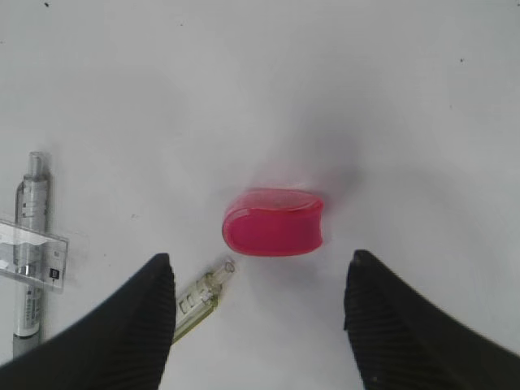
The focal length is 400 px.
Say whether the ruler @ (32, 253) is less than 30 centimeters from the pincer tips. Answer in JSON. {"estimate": true}
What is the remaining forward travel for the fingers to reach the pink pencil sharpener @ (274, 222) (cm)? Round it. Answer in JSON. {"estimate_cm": 3}
